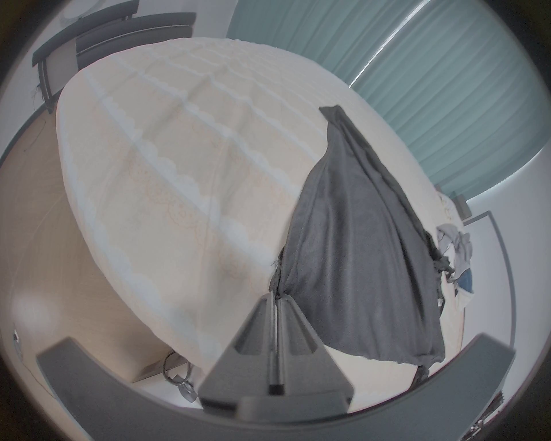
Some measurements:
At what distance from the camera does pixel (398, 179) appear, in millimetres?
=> Roughly 330mm
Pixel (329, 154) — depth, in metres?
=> Roughly 0.201m
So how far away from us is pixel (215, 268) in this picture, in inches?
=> Roughly 3.7in
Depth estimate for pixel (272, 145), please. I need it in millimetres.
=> Roughly 162mm
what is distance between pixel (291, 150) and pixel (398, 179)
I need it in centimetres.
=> Roughly 36.1cm
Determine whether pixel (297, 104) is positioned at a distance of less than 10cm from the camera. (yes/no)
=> No
